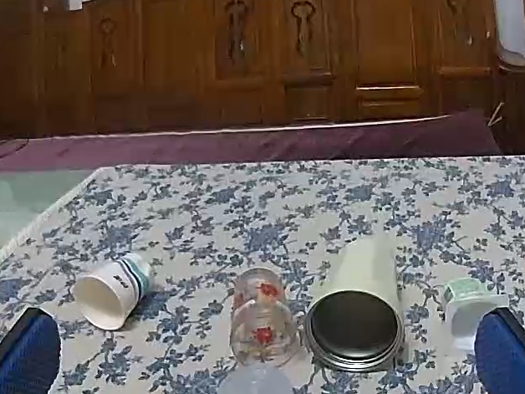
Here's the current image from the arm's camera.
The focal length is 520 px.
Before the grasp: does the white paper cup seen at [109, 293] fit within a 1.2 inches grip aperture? no
